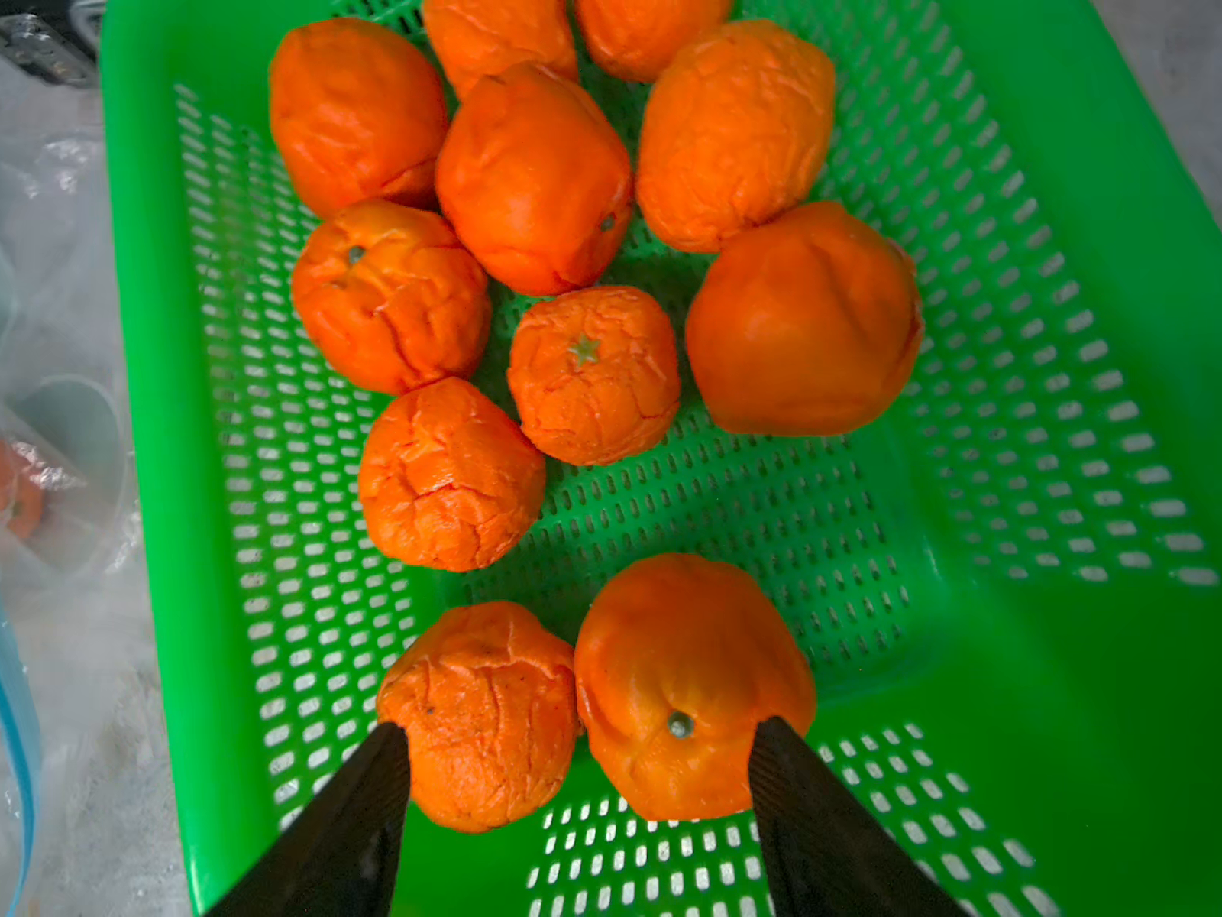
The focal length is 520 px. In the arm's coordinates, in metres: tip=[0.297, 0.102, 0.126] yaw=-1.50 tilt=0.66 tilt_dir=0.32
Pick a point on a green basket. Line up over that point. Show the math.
Green basket: pixel (1014, 558)
Where the gripper would land: (603, 682)
Error right in the image ≈ 0.121 m
Error up in the image ≈ 0.032 m
Image right, in the arm's axes = (cos(yaw), sin(yaw)) = (cos(-1.50), sin(-1.50)) = (0.071, -0.997)
Image up, in the arm's axes = (-sin(yaw), cos(yaw)) = (0.997, 0.071)
Move = error right × image right + error up × image up = 0.121 × (0.071, -0.997) + 0.032 × (0.997, 0.071) = (0.040, -0.118) m
Goal = tip + move = (0.297, 0.102) + (0.040, -0.118) = (0.337, -0.016) m
Length of the move = √(0.040² + (-0.118)²) = 0.125 m
Lined up before moving (within 0.02 m)? 0.125 ≥ 0.02, so no
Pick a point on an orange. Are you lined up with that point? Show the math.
Orange: pixel (739, 109)
Where the gripper would land: (603, 682)
Error right in the image ≈ 0.042 m
Error up in the image ≈ 0.157 m
Image right, in the arm's axes = (cos(yaw), sin(yaw)) = (cos(-1.50), sin(-1.50)) = (0.071, -0.997)
Image up, in the arm's axes = (-sin(yaw), cos(yaw)) = (0.997, 0.071)
Move = error right × image right + error up × image up = 0.042 × (0.071, -0.997) + 0.157 × (0.997, 0.071) = (0.160, -0.031) m
Goal = tip + move = (0.297, 0.102) + (0.160, -0.031) = (0.457, 0.071) m
Length of the move = √(0.160² + (-0.031)²) = 0.163 m
Lined up (within 0.02 m)? 0.163 ≥ 0.02, so no
